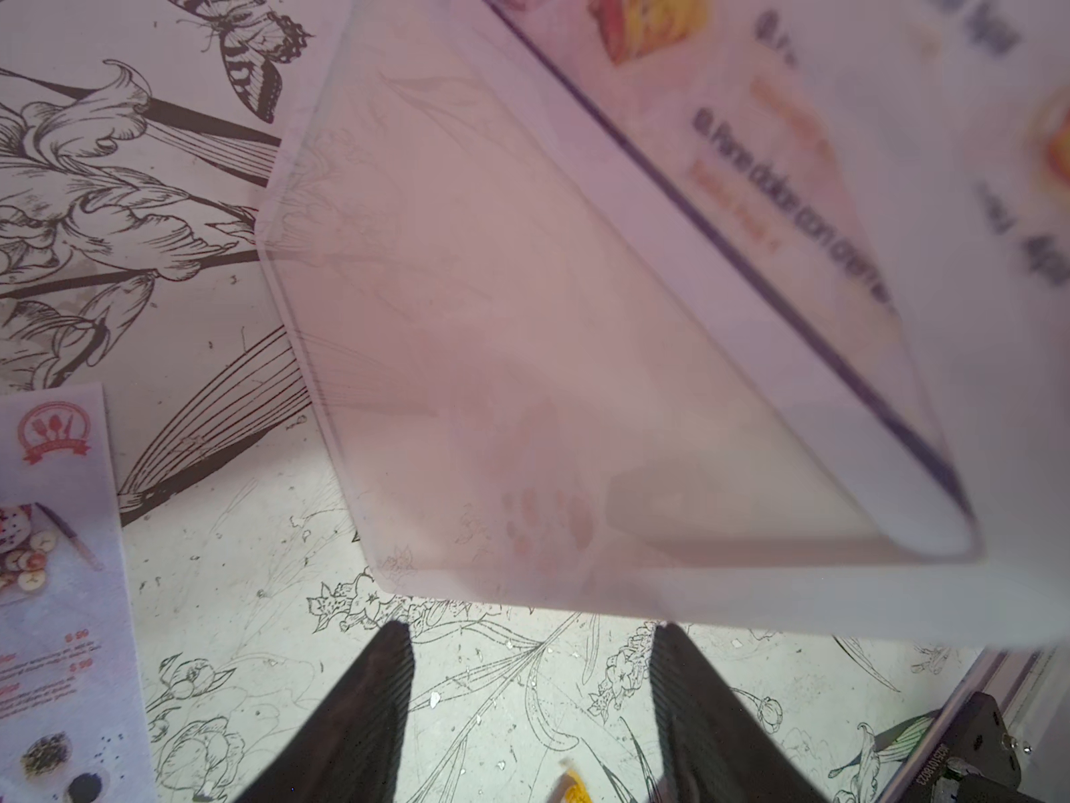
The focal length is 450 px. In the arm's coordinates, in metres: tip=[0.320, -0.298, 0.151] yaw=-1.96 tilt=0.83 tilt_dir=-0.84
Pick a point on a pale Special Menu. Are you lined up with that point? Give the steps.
Pale Special Menu: at (29, 692)
Going straight down, the gripper lands at: (433, 588)
Gap right in the picture ≈ -0.130 m
Gap up in the picture ≈ -0.031 m
Picture right, in the arm's axes = (cos(yaw), sin(yaw)) = (cos(-1.96), sin(-1.96)) = (-0.379, -0.925)
Picture up, in the arm's axes = (-sin(yaw), cos(yaw)) = (0.925, -0.379)
Move = gap right * picture right + gap up * picture up = -0.130 * (-0.379, -0.925) + (-0.031) * (0.925, -0.379) = (0.021, 0.132) m
Goal = tip + move = (0.320, -0.298) + (0.021, 0.132) = (0.341, -0.166) m
Distance to move = sqrt(0.021^2 + 0.132^2) = 0.134 m
Lined up (within 0.02 m)? 0.134 >= 0.02, so no
